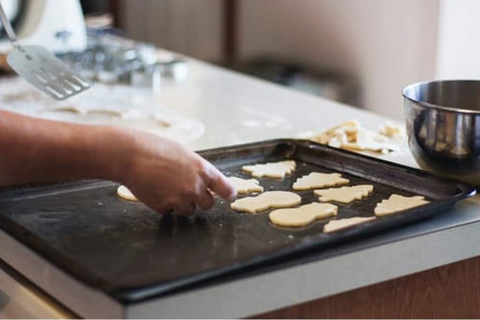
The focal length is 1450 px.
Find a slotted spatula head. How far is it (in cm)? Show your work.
Position in the image: (46, 71)
Edges: (11, 52), (83, 91)
Size in pixels = √((83 − 11)² + (91 − 52)²) = 82 px
True size ≈ 10.3 cm
Distance = focal length × true size / size in pixels = 1450 × 10.3 / 82 = 182.1 cm
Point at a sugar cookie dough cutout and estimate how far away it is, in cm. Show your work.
Position in the image: (266, 201)
Edges: (230, 206), (300, 197)
Size in pixels = √((300 − 230)² + (206 − 197)²) = 71 px
True size ≈ 6.9 cm
Distance = focal length × true size / size in pixels = 1450 × 6.9 / 71 = 140.9 cm
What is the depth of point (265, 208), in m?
1.401
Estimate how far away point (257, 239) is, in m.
1.318
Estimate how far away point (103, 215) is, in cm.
138.3
